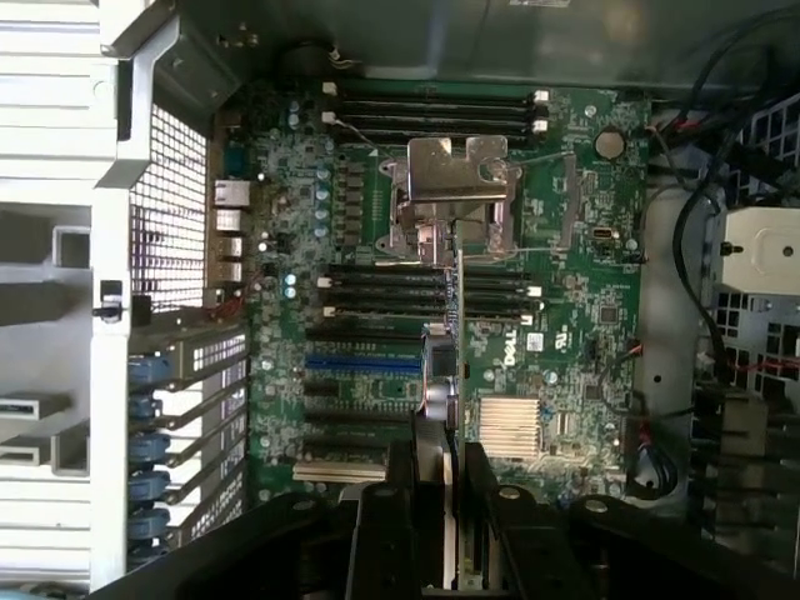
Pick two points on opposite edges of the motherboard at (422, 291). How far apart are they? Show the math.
Actual span: about 28.6 cm
Edge pixels: (243, 290), (638, 293)
Span in the image = sqrt((638 - 243)^2 + (293 - 290)^2) = 395 px
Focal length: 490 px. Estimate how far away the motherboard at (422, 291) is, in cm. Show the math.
Depth = focal length * actual span / span in the image = 490 * 28.6 / 395 = 35.5 cm
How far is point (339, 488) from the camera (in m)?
0.365
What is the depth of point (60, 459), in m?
0.350
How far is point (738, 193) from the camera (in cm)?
34.1
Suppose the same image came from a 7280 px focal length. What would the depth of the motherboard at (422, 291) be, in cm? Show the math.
Depth = focal length * actual span / span in the image = 7280 * 28.6 / 395 = 527.1 cm
